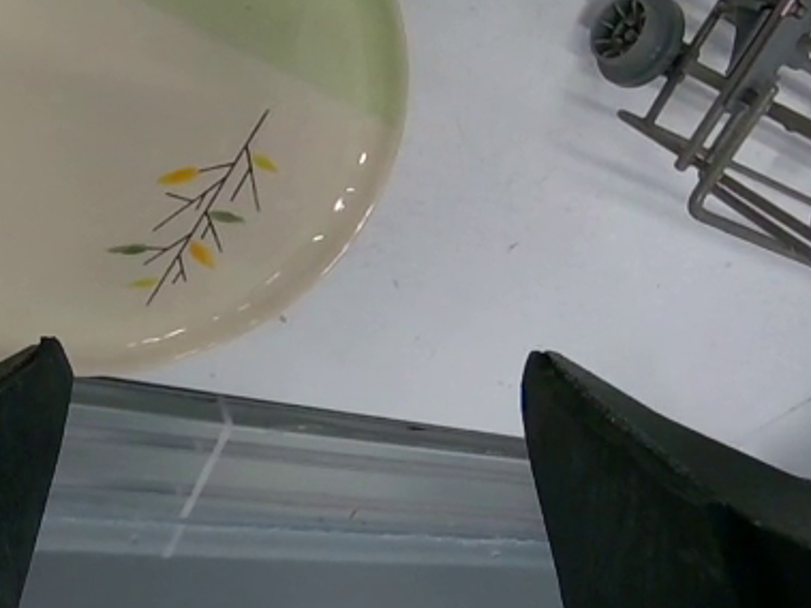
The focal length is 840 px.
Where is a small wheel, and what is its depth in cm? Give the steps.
Position in the image: (636, 33)
Edges: (591, 40), (681, 40)
Span in pixels = 681 - 591 = 90 px
Real span: about 3.3 cm
Distance = focal length * real span / span in pixels = 840 * 3.3 / 90 = 30.8 cm
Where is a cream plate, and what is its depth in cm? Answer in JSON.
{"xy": [80, 61], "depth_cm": 27.0}
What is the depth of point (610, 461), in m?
0.10
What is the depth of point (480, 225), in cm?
37.6
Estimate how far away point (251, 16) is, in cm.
28.0
